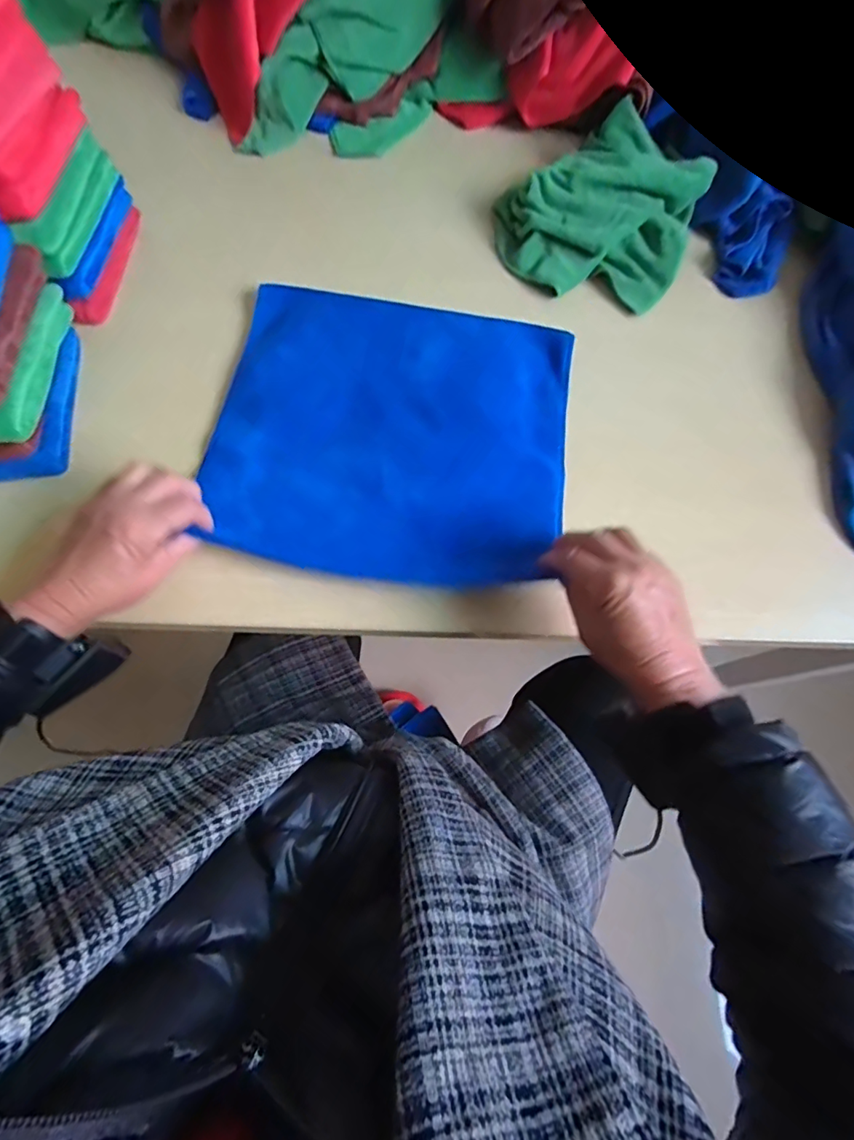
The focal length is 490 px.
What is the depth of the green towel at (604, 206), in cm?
56.0
